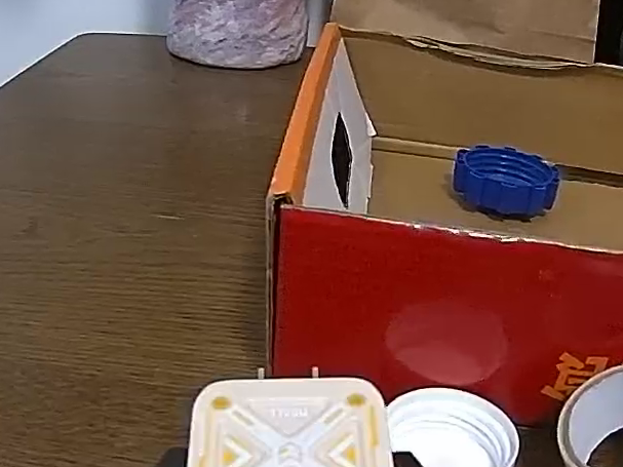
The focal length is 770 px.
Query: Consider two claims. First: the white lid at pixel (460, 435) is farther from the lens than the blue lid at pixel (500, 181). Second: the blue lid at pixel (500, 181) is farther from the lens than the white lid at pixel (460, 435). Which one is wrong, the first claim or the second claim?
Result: the first claim
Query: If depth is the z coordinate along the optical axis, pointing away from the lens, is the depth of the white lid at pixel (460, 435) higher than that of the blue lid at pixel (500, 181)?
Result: no
